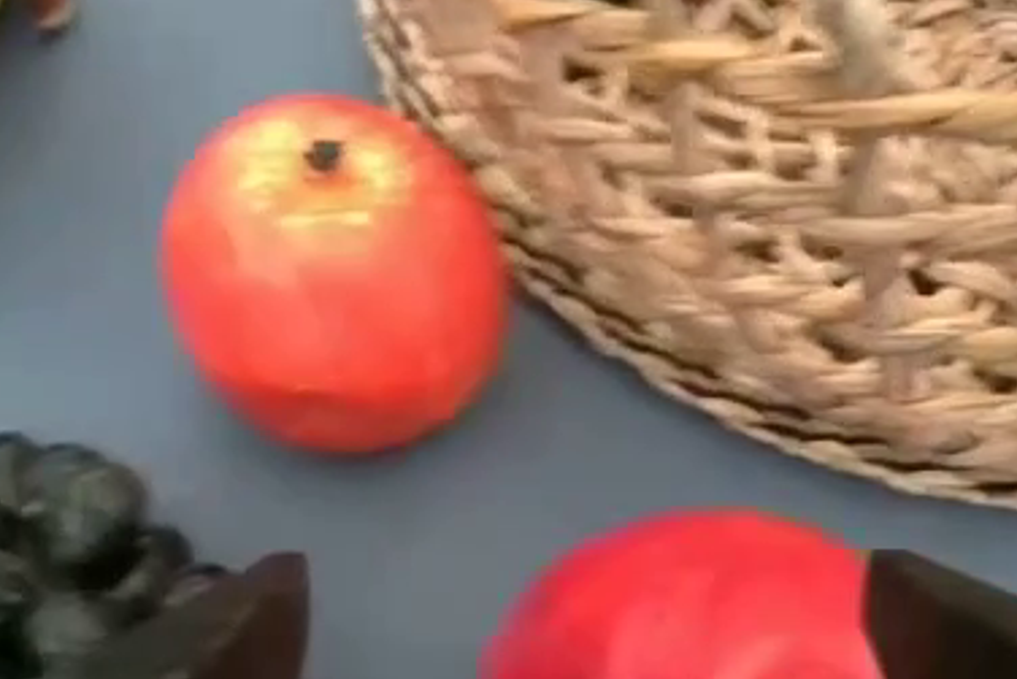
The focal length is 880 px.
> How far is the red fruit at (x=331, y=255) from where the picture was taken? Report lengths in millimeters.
165 mm.
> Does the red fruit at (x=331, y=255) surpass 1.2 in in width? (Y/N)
Y.
